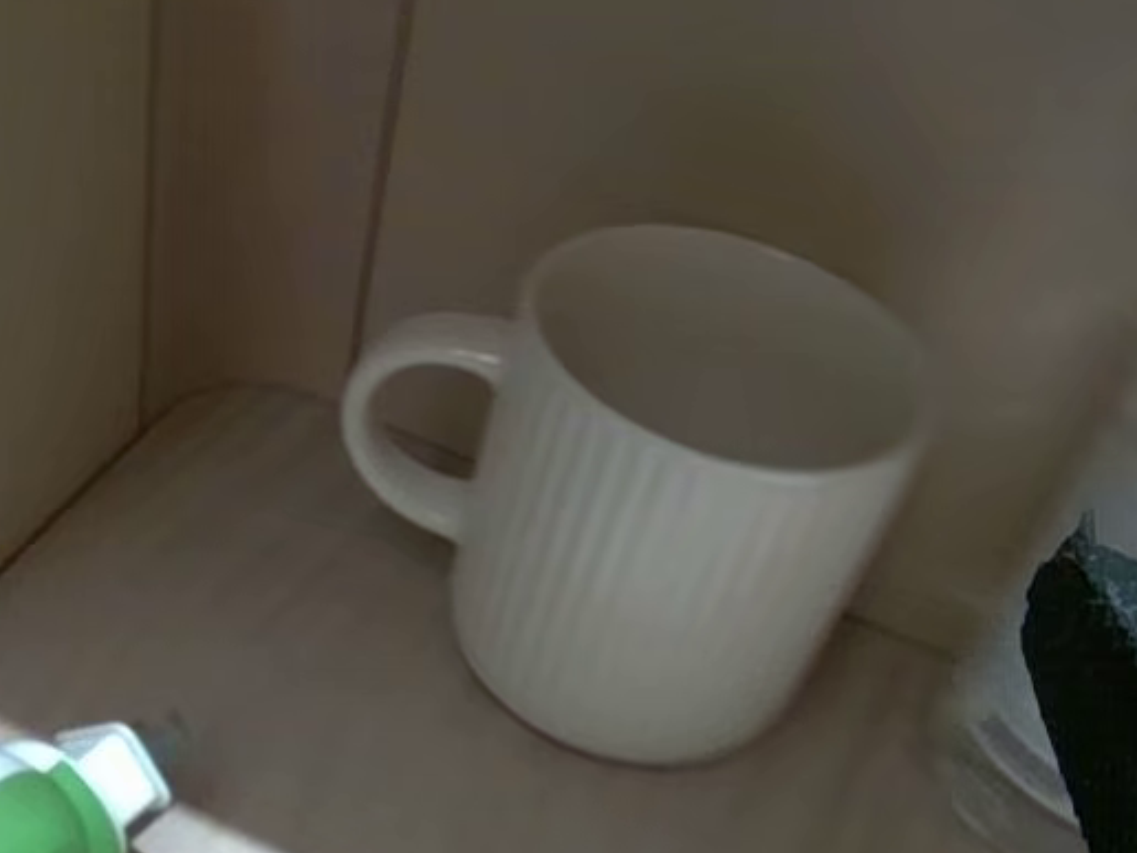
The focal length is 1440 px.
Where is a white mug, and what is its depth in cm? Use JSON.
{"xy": [662, 486], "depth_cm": 28.5}
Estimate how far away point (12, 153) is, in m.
0.285
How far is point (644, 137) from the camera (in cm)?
33.1
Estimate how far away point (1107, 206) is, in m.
0.299
